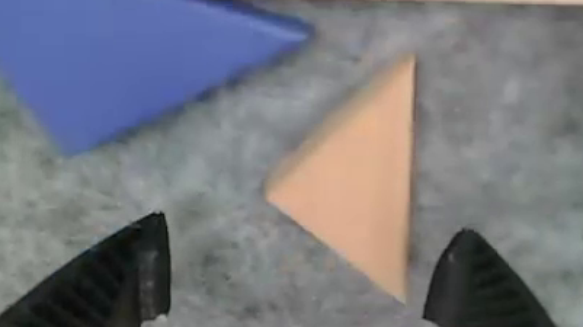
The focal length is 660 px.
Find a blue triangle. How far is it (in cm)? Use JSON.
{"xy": [89, 54], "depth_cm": 11.2}
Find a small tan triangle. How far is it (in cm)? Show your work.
Location: (359, 176)
Endpoints: (273, 172), (412, 179)
Size in the image = √((412 − 273)² + (179 − 172)²) = 139 px
Real size ≈ 2.6 cm
Depth = focal length × real size ÷ size in the image = 660 × 2.6 ÷ 139 = 12.3 cm
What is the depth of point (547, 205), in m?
0.131
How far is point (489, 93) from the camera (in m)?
0.120
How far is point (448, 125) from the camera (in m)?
0.124
